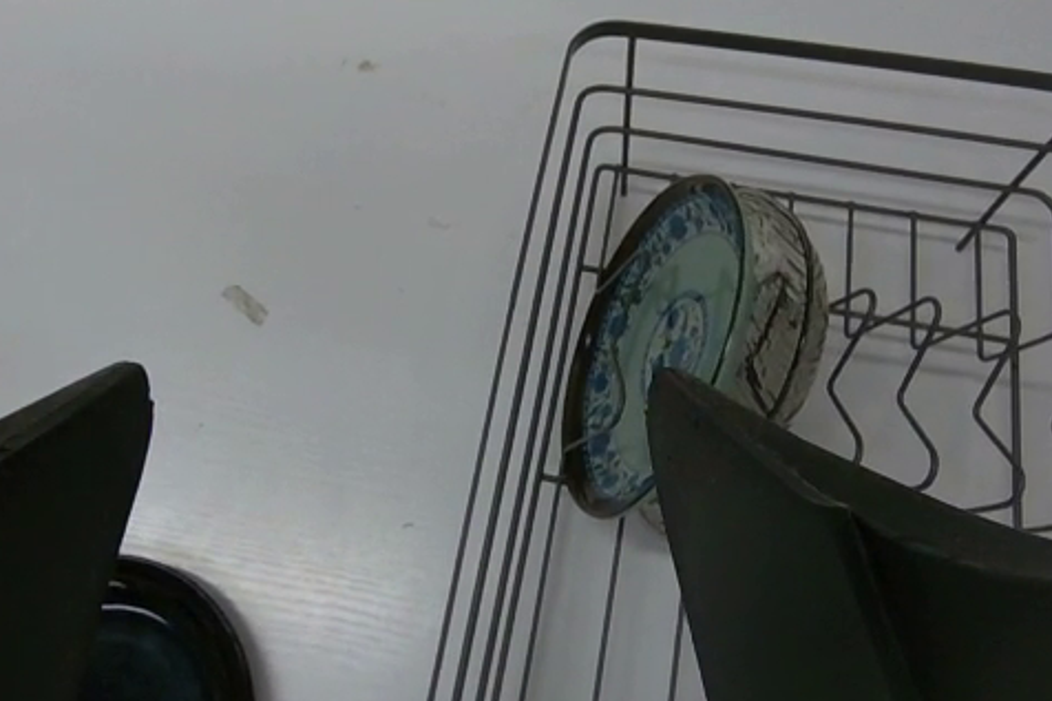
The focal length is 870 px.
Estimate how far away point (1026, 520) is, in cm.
39.1
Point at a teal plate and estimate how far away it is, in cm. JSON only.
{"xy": [666, 301], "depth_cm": 38.5}
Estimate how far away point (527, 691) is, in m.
0.385
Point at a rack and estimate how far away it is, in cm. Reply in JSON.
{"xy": [971, 268], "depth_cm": 44.4}
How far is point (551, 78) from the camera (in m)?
0.518
